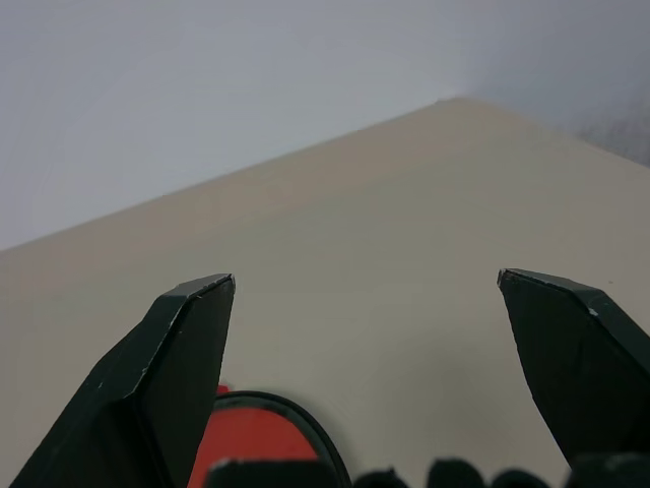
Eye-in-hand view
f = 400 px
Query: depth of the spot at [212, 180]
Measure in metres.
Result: 0.627 metres
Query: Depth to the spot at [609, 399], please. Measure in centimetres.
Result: 6.5 centimetres
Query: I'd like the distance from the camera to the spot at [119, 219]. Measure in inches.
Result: 23.6 inches
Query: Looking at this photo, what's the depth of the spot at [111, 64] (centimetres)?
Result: 47.0 centimetres
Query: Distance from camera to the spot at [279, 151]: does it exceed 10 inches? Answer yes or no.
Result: Yes
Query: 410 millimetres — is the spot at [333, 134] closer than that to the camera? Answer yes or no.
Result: No
